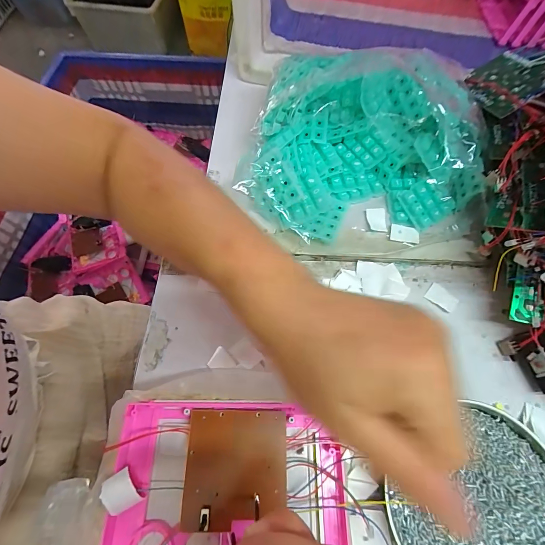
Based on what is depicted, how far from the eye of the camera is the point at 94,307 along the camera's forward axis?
0.40 metres

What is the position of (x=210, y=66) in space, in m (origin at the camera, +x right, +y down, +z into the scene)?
(-0.183, -0.609, 0.878)

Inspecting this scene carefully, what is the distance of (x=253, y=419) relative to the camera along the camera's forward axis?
0.23 meters

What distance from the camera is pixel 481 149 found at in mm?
315

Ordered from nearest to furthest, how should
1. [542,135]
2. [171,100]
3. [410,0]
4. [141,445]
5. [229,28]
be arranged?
[141,445], [542,135], [410,0], [171,100], [229,28]

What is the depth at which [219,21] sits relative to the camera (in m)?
1.28

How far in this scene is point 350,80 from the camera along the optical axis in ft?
0.98

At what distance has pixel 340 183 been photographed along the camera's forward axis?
339mm

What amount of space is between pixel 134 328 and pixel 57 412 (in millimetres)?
116

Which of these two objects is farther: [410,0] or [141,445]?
[410,0]

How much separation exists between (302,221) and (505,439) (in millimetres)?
258

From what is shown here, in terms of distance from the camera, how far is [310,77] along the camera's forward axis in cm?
30.9

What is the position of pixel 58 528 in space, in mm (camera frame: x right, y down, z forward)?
(-150, 179, 208)

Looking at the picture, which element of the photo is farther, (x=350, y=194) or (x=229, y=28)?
(x=229, y=28)

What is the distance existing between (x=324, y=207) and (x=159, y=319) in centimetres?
20.8

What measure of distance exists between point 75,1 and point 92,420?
1.95 m

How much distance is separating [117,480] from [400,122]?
42.2 centimetres

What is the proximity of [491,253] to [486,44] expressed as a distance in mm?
399

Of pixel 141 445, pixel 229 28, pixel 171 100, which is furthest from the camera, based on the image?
pixel 229 28

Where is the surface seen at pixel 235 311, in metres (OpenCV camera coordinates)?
(-0.022, 0.023, 0.177)

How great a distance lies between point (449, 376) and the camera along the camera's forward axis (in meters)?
0.12

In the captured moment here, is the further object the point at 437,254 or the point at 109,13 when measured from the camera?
the point at 109,13

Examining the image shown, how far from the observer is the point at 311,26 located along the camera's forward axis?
0.49 m
